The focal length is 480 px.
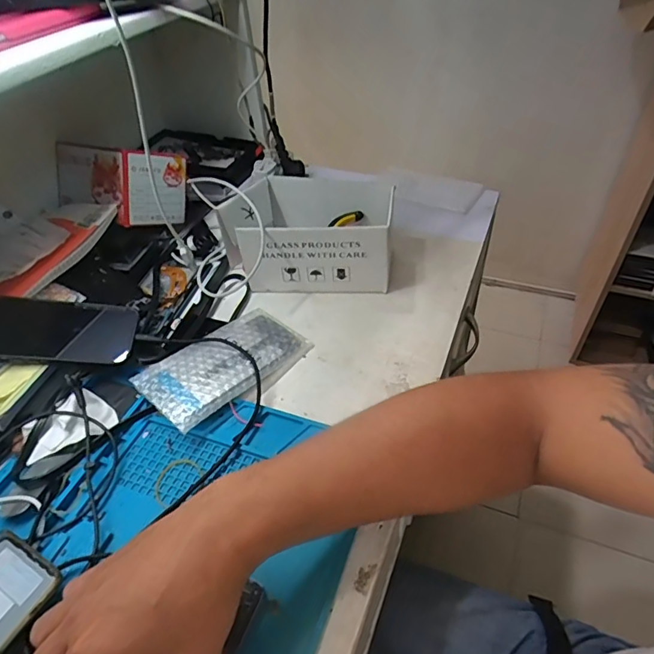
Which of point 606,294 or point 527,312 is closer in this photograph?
point 606,294

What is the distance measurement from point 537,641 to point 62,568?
42.6 cm

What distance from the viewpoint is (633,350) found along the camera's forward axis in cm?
124.5

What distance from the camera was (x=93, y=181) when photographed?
64.5 centimetres

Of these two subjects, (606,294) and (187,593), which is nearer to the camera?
(187,593)

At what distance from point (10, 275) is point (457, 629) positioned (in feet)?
1.98

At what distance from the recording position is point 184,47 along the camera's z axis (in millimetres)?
757

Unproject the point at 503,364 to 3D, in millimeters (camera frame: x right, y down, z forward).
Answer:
(564, 119, 1527)

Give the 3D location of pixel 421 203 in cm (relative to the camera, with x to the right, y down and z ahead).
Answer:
(14.3, -18.8, 72.9)

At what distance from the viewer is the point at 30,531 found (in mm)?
389

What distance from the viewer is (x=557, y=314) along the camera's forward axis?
1557 mm

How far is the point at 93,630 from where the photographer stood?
0.26 metres

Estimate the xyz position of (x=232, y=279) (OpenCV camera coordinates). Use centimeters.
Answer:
(-12.4, -6.1, 62.6)

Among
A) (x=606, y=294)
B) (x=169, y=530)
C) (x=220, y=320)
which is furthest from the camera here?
(x=606, y=294)

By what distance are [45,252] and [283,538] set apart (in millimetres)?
458

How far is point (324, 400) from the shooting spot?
18.95 inches

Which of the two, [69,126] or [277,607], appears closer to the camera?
[277,607]

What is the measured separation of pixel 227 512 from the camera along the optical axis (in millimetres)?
293

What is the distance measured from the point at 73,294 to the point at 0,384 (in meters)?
0.13

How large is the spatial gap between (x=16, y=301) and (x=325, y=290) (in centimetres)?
34.1

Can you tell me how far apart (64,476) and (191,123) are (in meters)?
0.69

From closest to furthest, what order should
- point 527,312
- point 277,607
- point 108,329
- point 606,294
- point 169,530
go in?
point 169,530 < point 277,607 < point 108,329 < point 606,294 < point 527,312

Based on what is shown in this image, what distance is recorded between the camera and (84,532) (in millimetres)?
387
